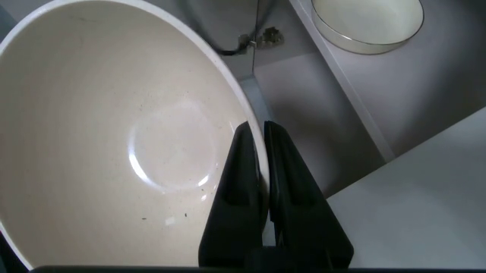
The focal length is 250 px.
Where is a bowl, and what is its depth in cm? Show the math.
Location: (368, 26)
Edge pixels: (317, 27), (420, 27)
Span in pixels = 420 - 317 = 103 px
Real span ≈ 13.0 cm
Depth = focal length · real span / span in pixels = 250 · 13.0 / 103 = 31.6 cm
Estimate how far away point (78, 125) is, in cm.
15.8
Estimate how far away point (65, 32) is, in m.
0.119
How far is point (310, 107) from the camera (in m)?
0.586
